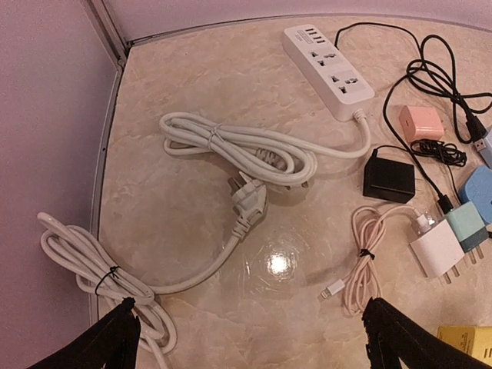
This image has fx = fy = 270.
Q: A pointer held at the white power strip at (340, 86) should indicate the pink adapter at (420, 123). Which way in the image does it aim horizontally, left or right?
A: right
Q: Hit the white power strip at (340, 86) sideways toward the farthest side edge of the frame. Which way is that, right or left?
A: left
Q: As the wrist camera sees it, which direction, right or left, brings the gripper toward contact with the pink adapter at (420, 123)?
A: right
